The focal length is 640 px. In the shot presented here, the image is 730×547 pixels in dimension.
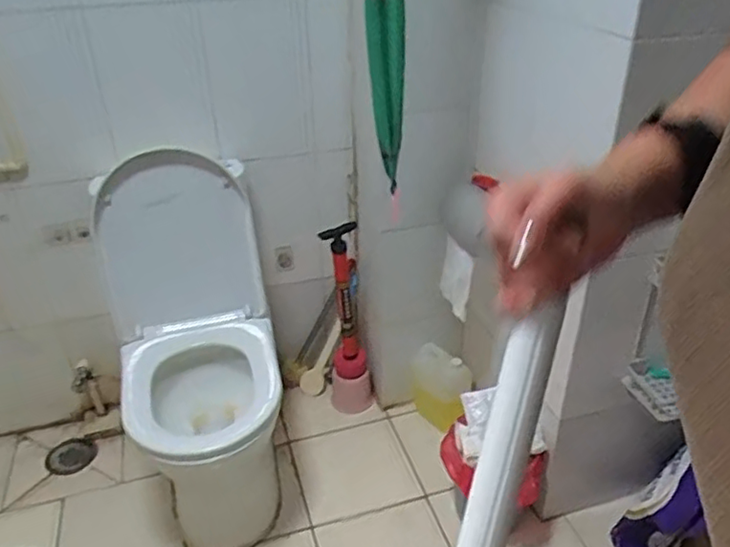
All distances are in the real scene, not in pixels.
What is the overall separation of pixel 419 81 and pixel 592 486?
39.14 inches

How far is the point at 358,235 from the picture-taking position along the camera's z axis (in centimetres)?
174.8

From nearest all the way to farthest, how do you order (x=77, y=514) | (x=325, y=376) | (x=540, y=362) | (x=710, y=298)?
(x=710, y=298) → (x=540, y=362) → (x=77, y=514) → (x=325, y=376)

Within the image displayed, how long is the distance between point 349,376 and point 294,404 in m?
0.20

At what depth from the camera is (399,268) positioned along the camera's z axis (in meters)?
1.87

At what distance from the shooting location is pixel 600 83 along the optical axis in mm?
1602

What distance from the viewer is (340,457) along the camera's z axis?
1746 millimetres

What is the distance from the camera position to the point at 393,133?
1252 millimetres

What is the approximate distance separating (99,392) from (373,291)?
2.773 ft

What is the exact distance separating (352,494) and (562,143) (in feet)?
3.43

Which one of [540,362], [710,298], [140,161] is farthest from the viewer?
[140,161]

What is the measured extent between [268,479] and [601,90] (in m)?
1.32

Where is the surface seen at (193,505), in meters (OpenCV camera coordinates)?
(-0.412, 0.559, 1.537)

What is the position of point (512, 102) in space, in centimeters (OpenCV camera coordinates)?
(35.4, -41.1, 153.5)

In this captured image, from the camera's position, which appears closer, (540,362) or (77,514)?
(540,362)

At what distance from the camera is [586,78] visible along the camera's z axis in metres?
1.59

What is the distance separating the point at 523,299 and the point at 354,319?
54.53 inches

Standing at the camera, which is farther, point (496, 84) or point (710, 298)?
point (496, 84)

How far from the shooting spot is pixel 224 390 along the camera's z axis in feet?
5.24

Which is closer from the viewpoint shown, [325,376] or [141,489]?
[141,489]

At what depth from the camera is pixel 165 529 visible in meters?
1.75

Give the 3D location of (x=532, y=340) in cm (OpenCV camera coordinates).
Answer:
(11.1, 4.5, 42.4)

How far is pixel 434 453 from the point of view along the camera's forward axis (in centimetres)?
171.0
